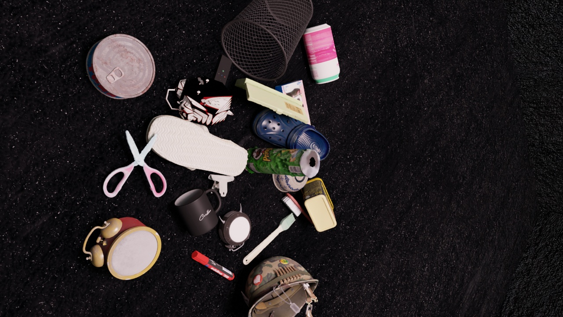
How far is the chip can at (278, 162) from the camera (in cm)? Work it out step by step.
Opposite edges: (247, 158), (320, 164)
Actual span parallel to the image plane ≈ 18.9 cm
Span in pixels = √((320 - 247)² + (164 - 158)²) = 73 px
Focal length ≈ 400 px
Depth = focal length · actual span / span in pixels = 400 · 18.9 / 73 = 103.6 cm
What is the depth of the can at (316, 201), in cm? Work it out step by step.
Opposite edges: (308, 180), (328, 229)
Actual span parallel to the image plane ≈ 16.2 cm
Span in pixels = √((328 - 308)² + (229 - 180)²) = 53 px
Depth = focal length · actual span / span in pixels = 400 · 16.2 / 53 = 122.3 cm
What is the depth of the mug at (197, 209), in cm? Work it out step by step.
Opposite edges: (174, 203), (221, 203)
Actual span parallel to the image plane ≈ 11.5 cm
Span in pixels = 221 - 174 = 47 px
Depth = focal length · actual span / span in pixels = 400 · 11.5 / 47 = 97.9 cm
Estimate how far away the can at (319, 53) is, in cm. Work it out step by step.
Opposite edges: (315, 26), (327, 82)
Actual span parallel to the image plane ≈ 17.7 cm
Span in pixels = √((327 - 315)² + (82 - 26)²) = 57 px
Depth = focal length · actual span / span in pixels = 400 · 17.7 / 57 = 124.2 cm
